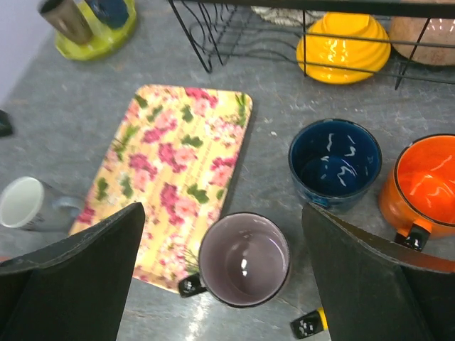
the tray at [169, 161] separation from fingertips (cm)	29
left/right shift for the white cup at [33, 206] (cm; count right as positive)	-26
lateral correction for the mug at [244, 250]	right
